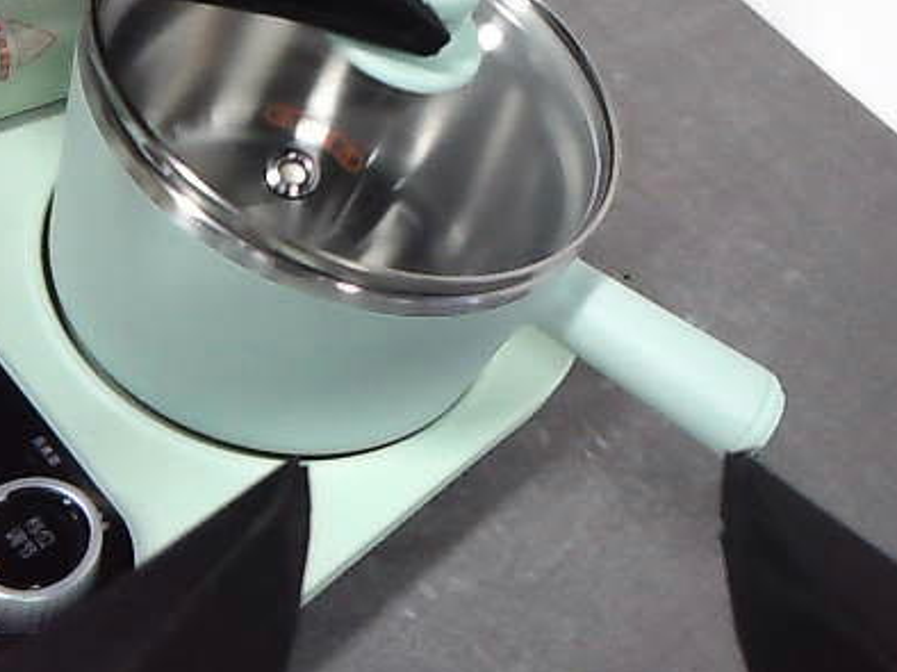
**Question:** Is the lid at (381, 144) in the direction the gripper goes when it moves left in the camera image?
**Answer:** yes

**Question:** Suppose the lid at (381, 144) is dragged straight away from the steamer at (224, 317). Which way does it move in the camera's view, left or right?
**Answer:** right

**Question:** Which of the image's two halves, left or right, should you print if you want the steamer at (224, 317) out of the print?
**Answer:** right

